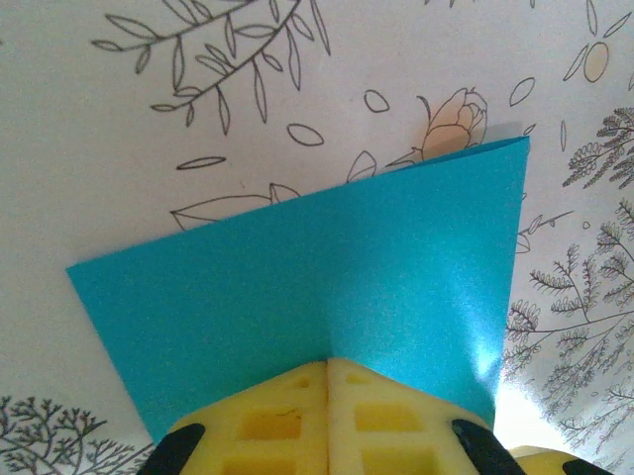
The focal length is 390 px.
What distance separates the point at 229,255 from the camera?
7.1 cm

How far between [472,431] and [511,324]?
7.2 cm

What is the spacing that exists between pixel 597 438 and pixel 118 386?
0.229m

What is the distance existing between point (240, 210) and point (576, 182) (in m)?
0.097

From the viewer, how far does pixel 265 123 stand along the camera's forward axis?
6.6cm

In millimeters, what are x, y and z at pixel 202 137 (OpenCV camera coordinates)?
(-19, -16, 62)

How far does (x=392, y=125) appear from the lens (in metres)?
0.077

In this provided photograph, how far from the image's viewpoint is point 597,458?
205mm

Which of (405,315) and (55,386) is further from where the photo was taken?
(405,315)

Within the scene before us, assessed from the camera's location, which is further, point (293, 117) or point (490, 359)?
point (490, 359)

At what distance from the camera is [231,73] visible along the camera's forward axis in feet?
0.199

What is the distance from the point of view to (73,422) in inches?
2.76

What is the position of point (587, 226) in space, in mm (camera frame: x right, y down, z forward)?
(84, -4, 120)

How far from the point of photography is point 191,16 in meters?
0.056

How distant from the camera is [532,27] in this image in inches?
3.27

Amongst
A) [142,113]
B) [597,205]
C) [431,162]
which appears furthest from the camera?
[597,205]

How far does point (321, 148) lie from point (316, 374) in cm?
4.7
